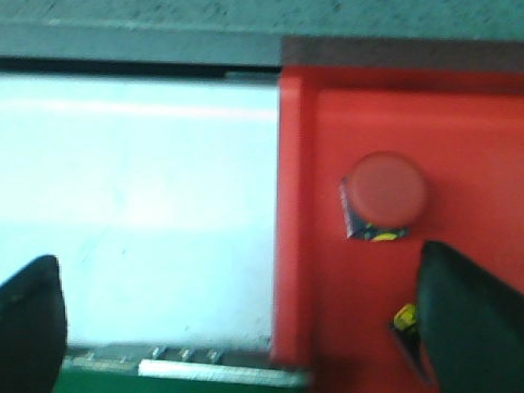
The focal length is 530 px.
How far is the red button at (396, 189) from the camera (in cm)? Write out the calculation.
Actual span ~ 3.7 cm
Edge pixels: (345, 189), (426, 189)
Span in pixels = 426 - 345 = 81 px
Distance = focal length * actual span / span in pixels = 530 * 3.7 / 81 = 24.2 cm
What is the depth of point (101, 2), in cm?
26.7
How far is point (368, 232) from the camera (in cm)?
29.3
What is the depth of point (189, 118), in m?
0.347
